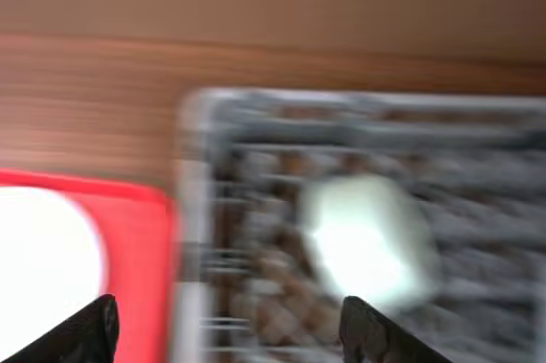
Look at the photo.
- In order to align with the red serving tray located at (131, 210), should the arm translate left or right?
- left
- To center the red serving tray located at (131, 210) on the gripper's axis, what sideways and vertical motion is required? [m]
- It's 0.104 m to the left and 0.099 m down.
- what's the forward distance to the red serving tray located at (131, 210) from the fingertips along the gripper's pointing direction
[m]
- About 0.240 m along the axis.
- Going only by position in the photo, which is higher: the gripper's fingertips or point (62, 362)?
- In the photo, the gripper's fingertips appear higher than point (62, 362).
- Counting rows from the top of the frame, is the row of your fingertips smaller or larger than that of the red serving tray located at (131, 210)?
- The row number is larger for the fingertips.
